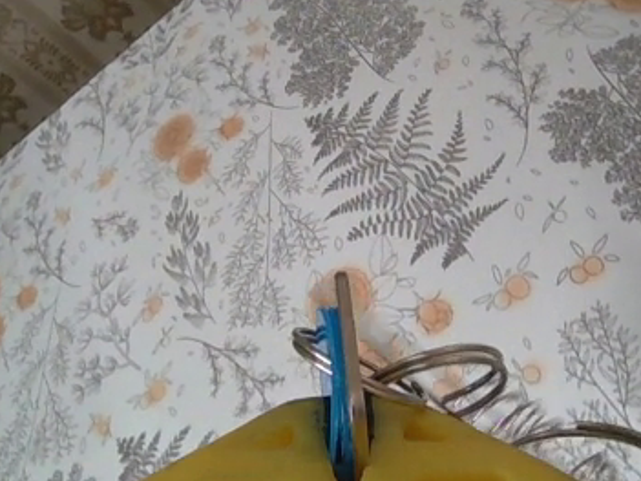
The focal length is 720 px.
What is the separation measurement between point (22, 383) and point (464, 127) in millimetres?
347

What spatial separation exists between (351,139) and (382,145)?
0.079 feet

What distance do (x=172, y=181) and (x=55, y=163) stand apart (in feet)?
0.491

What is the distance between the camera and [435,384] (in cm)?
35.5

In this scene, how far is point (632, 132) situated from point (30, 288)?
437mm

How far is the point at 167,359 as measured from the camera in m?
0.450

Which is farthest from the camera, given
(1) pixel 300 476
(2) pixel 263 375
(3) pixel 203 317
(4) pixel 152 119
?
(4) pixel 152 119

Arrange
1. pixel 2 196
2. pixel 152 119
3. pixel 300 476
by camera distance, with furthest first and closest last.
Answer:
pixel 2 196, pixel 152 119, pixel 300 476

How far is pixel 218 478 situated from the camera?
0.074 m

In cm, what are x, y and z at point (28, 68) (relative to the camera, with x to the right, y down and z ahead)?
(-28.0, -16.5, 67.4)

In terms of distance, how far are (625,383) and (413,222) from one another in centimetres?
13.9

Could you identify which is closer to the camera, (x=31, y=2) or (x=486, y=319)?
(x=486, y=319)

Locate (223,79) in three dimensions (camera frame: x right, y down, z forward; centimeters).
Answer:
(-7.4, -12.4, 54.1)

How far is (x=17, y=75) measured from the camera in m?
0.675

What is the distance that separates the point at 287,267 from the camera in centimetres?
43.1

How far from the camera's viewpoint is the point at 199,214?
0.490m

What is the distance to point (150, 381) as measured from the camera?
449 mm

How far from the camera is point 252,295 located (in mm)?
436

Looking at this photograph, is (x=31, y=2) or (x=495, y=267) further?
(x=31, y=2)

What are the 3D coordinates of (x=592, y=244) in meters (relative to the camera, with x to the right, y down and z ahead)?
(0.131, 0.002, 0.342)

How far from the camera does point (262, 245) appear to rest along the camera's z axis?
44.9 centimetres

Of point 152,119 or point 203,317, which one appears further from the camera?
point 152,119

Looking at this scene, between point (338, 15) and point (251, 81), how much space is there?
0.265 feet
